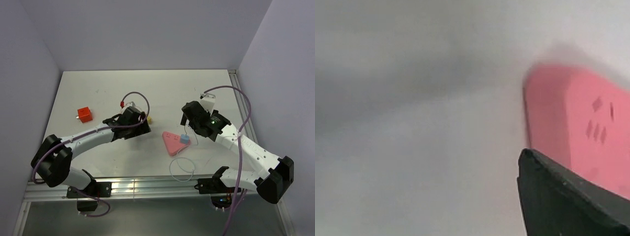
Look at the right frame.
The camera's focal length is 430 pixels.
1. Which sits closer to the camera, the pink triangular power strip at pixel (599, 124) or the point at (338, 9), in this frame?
point at (338, 9)
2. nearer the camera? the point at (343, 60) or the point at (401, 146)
point at (343, 60)
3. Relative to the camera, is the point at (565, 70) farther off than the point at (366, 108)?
Yes.
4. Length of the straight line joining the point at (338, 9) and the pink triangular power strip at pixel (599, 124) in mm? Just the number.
153
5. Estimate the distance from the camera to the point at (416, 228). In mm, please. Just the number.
252
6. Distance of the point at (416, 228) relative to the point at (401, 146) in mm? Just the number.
56
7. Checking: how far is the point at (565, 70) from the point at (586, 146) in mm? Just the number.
43
